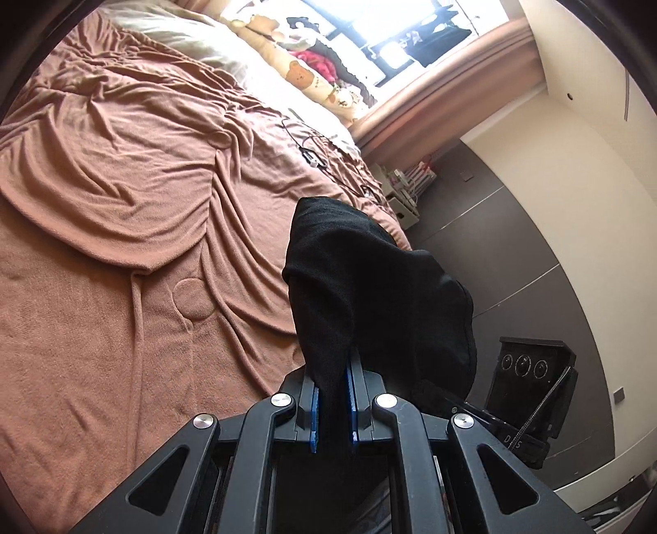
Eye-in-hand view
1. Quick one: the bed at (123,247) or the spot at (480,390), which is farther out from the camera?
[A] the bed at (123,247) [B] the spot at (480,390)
B
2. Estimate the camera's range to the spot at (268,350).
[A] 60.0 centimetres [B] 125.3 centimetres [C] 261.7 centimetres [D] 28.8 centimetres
D
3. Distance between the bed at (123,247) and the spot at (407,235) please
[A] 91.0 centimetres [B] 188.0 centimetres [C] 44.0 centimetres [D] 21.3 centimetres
B
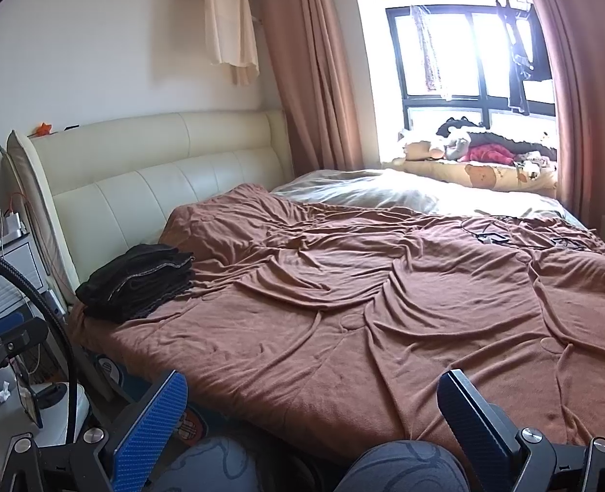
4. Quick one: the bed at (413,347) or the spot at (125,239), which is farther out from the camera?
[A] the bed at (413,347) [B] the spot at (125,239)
B
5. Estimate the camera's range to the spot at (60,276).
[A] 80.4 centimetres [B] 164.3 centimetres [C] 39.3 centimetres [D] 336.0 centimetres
A
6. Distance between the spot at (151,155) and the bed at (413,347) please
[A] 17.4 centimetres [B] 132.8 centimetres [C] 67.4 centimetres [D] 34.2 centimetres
B
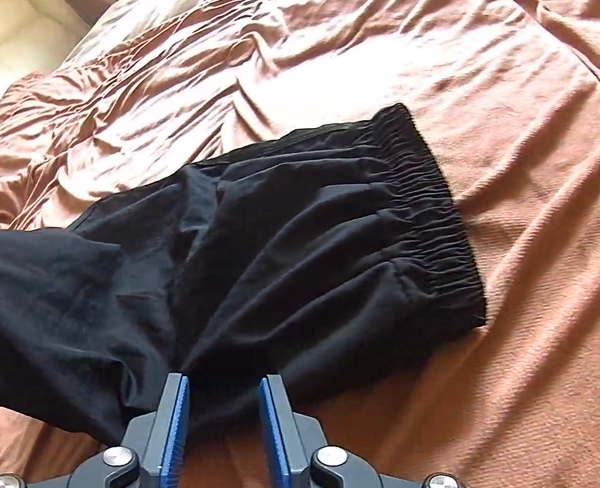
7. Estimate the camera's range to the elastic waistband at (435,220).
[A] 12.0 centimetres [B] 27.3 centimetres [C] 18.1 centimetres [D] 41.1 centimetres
C
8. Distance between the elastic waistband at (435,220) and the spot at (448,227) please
0.7 centimetres.
